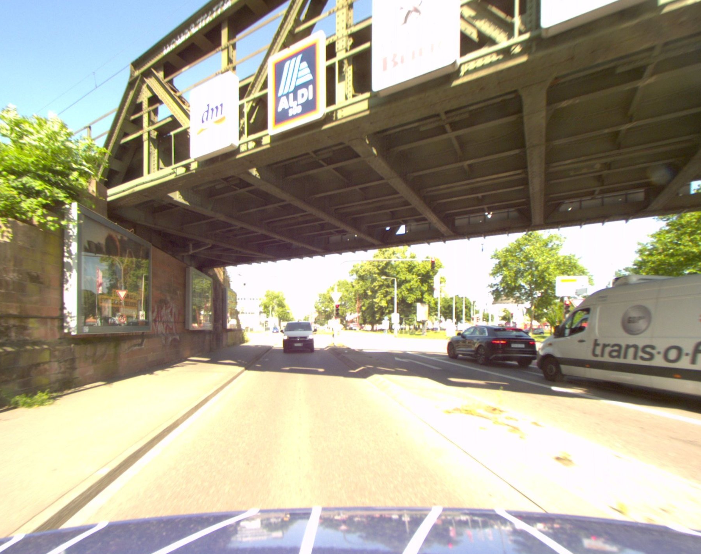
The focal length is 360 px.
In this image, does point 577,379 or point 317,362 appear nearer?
point 577,379

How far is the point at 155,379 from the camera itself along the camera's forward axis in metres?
9.47

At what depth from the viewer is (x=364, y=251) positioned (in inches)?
651

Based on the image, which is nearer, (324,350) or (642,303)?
(642,303)

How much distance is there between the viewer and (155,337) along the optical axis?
38.8 feet

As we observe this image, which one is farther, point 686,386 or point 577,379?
point 577,379

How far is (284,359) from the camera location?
16955 mm

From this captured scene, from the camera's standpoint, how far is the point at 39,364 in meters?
6.12

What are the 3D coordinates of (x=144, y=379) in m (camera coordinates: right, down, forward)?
(-6.07, 2.95, 9.57)

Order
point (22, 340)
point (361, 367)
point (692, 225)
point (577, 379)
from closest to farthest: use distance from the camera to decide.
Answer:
point (22, 340) → point (577, 379) → point (361, 367) → point (692, 225)

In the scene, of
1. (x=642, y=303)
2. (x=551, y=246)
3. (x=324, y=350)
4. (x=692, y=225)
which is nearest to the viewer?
(x=642, y=303)

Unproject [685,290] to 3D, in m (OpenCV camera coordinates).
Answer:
(6.37, 0.32, 7.54)

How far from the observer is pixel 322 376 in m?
11.2

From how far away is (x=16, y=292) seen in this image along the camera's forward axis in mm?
5822

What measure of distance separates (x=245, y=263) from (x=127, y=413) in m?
14.4

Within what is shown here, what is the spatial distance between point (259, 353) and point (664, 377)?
54.9 feet

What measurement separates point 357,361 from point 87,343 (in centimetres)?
940

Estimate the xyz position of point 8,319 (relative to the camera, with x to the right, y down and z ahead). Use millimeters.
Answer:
(-5975, 709, 5618)

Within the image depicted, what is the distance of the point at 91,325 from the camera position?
7.59 metres

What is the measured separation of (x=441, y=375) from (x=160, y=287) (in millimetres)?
10368

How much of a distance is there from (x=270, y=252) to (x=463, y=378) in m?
11.2

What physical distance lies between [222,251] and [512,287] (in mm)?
40305

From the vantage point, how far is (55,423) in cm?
494
